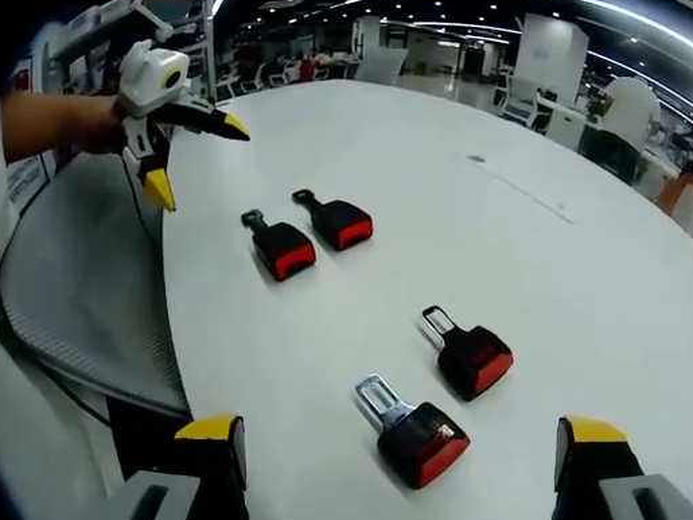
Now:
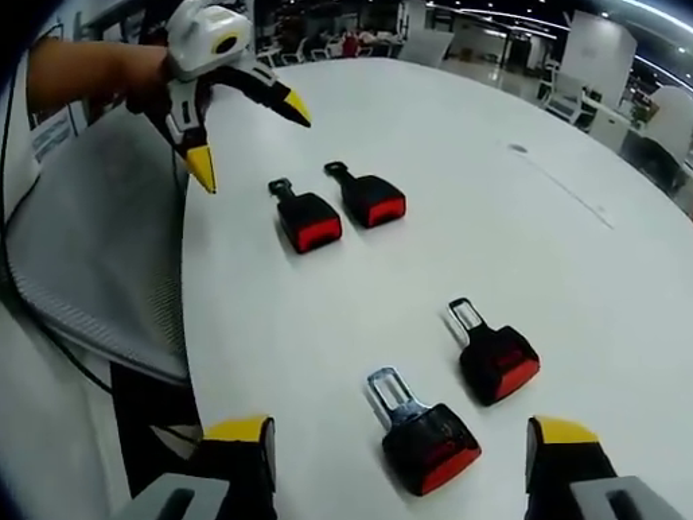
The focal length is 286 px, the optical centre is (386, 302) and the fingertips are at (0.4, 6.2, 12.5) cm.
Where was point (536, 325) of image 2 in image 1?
[507, 325]
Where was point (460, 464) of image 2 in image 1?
[452, 455]
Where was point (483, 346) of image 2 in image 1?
[459, 348]
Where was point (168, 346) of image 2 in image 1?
[164, 380]
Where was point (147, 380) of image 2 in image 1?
[146, 413]
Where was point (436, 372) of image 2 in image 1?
[417, 374]
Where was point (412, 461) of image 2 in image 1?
[406, 458]
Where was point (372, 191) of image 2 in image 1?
[339, 216]
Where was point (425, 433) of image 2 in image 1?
[415, 430]
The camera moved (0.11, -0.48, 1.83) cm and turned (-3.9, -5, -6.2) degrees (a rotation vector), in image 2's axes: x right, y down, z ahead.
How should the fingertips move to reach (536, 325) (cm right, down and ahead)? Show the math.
Same point in image 1: (507, 325)
Lens distortion: too large to triangulate
Estimated depth ≈ 24.0 cm
Right of the camera ≈ 13.9 cm
Down from the camera ≈ 2.1 cm
Offset = (right, down, depth) - fingertips = (13.9, 2.1, 24.0) - (0.4, 6.2, 12.5) = (13.5, -4.1, 11.5) cm
Between the fingers? no
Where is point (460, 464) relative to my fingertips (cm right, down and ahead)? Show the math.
Same point in image 1: (452, 455)
Lens distortion: too large to triangulate
Estimated depth ≈ 14.7 cm
Right of the camera ≈ 4.4 cm
Down from the camera ≈ 9.7 cm
Offset = (right, down, depth) - fingertips = (4.4, 9.7, 14.7) - (0.4, 6.2, 12.5) = (4.0, 3.5, 2.2) cm
Between the fingers? no
